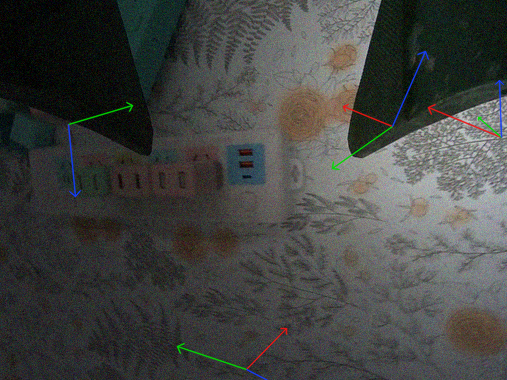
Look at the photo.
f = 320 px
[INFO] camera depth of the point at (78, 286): 40.4 centimetres.
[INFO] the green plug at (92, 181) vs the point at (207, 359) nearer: The green plug at (92, 181).
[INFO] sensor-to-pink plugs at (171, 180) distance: 24.2 centimetres.
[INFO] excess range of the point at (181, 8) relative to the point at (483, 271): 5.6 centimetres.
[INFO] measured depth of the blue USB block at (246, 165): 26.8 centimetres.
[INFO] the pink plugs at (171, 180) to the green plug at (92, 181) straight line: 8.1 centimetres.
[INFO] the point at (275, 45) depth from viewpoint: 27.7 centimetres.
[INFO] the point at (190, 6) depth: 30.2 centimetres.
